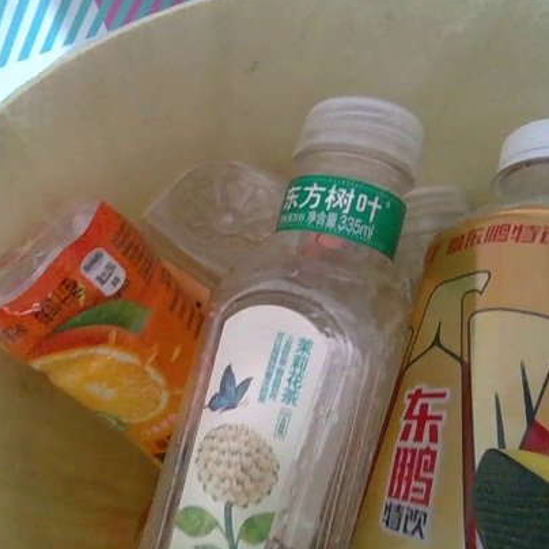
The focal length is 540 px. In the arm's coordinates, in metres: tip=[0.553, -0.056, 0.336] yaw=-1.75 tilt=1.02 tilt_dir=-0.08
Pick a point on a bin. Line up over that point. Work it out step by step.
Bin: at (220, 61)
Spot straight below the gripper: (244, 523)
Offset right in the image ≈ 0.002 m
Offset up in the image ≈ 0.161 m
Image right, in the arm's axes = (cos(yaw), sin(yaw)) = (cos(-1.75), sin(-1.75)) = (-0.178, -0.984)
Image up, in the arm's axes = (-sin(yaw), cos(yaw)) = (0.984, -0.178)
Move = offset right * image right + offset up * image up = 0.002 * (-0.178, -0.984) + 0.161 * (0.984, -0.178) = (0.158, -0.031) m
Goal = tip + move = (0.553, -0.056) + (0.158, -0.031) = (0.711, -0.087) m
Length of the move = sqrt(0.158^2 + (-0.031)^2) = 0.161 m
Already lined up (within 0.02 m)? 0.161 >= 0.02, so no
